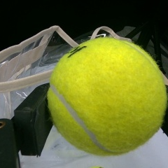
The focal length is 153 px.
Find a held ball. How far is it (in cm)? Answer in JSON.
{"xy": [107, 96], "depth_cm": 6.5}
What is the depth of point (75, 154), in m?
0.300
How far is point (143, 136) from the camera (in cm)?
7.2
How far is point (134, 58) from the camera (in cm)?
7.0
